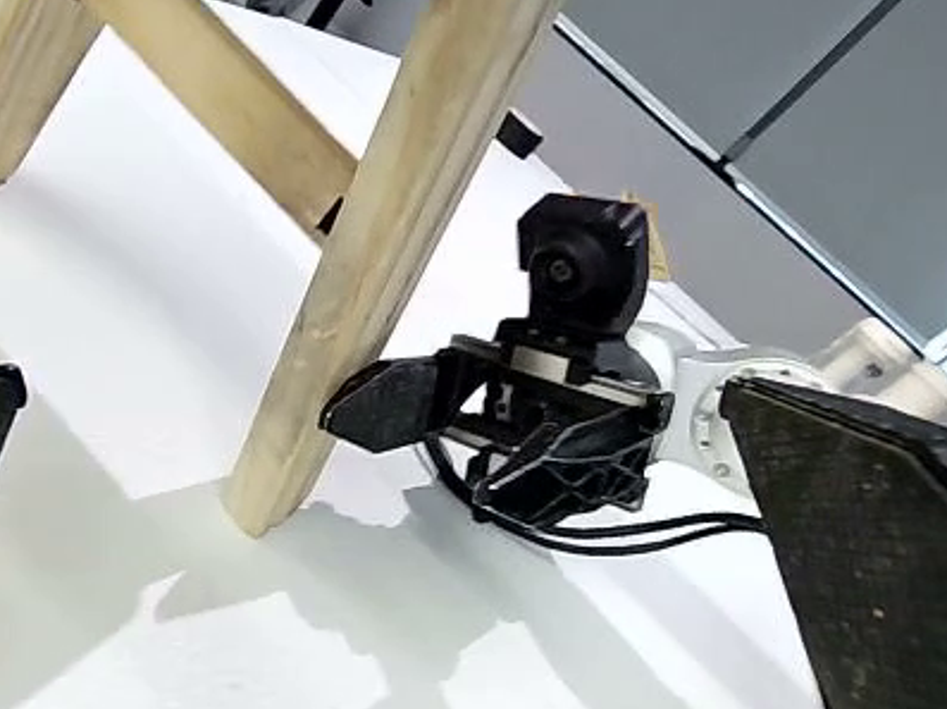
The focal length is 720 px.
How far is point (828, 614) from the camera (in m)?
0.074
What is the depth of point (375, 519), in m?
0.293
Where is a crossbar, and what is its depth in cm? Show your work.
Location: (213, 65)
Endpoints: (185, 109), (246, 49)
Span in pixels = sqrt((246 - 185)**2 + (109 - 49)**2) = 86 px
Physical span ~ 2.9 cm
Depth = focal length * physical span / span in pixels = 720 * 2.9 / 86 = 24.3 cm
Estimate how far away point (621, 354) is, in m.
0.298
